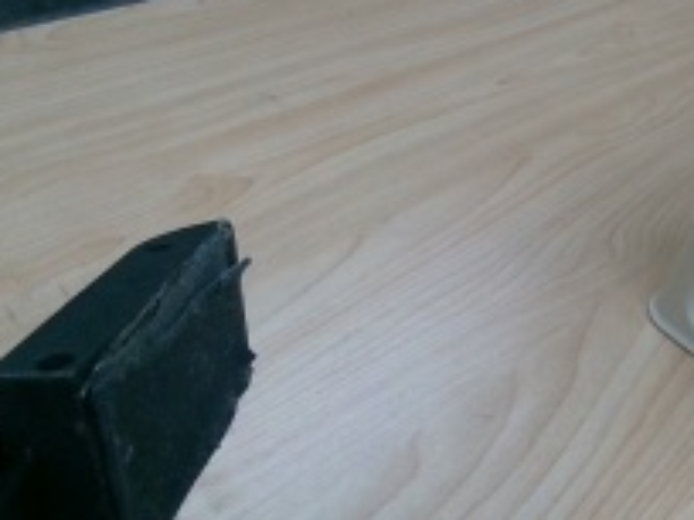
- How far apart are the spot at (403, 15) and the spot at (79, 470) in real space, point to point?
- approximately 18.5 inches
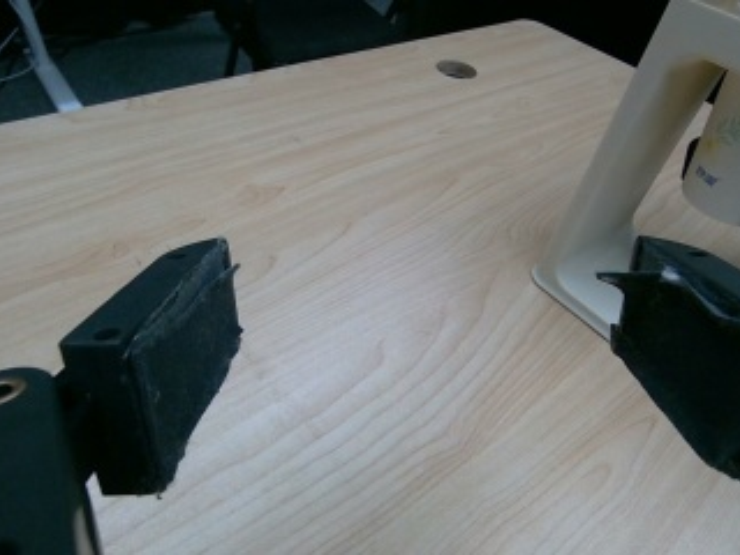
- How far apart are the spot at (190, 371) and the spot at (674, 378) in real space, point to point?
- approximately 3.3 inches
